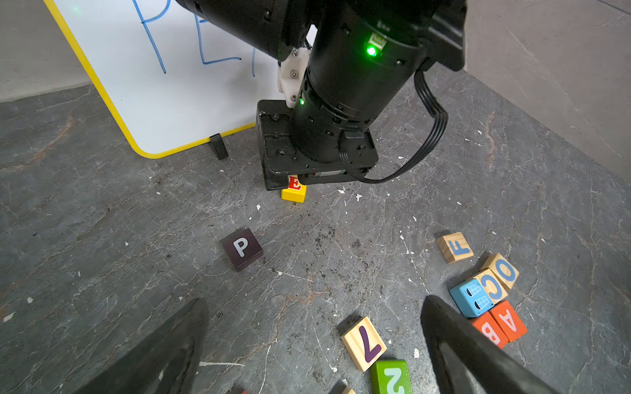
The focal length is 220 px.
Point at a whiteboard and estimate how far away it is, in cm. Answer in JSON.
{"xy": [176, 100], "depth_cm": 24.5}
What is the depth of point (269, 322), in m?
0.208
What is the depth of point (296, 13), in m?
0.105
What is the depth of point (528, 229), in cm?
32.4
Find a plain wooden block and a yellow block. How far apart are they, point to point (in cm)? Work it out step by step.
Plain wooden block: at (452, 244), depth ≈ 27.1 cm
Yellow block: at (294, 193), depth ≈ 26.7 cm
Gap across the image ≈ 20.2 cm
Depth gap = 27.1 − 26.7 = 0.4 cm
Straight-line distance = √(gap across the image² + depth gap²) = √(20.2² + 0.4²) = 20.2 cm
